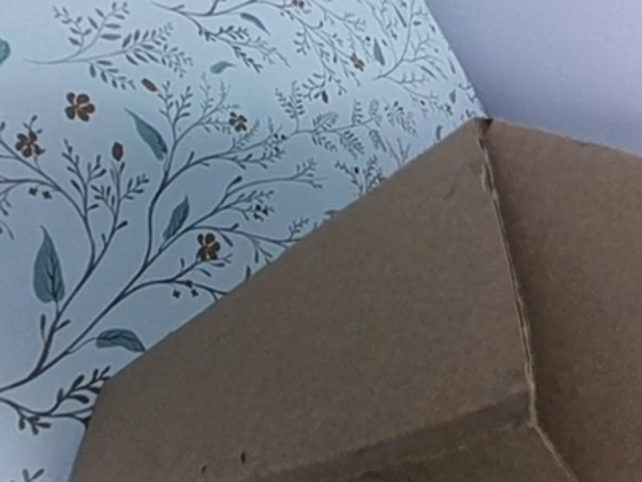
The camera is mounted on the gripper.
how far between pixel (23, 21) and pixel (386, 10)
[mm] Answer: 412 mm.
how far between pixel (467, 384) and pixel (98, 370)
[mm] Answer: 179 mm.
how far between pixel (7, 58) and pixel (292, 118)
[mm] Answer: 195 mm.
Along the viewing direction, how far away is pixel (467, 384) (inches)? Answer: 3.0 in.
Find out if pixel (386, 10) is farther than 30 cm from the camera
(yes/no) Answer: Yes.
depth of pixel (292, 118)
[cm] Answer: 36.5 cm.
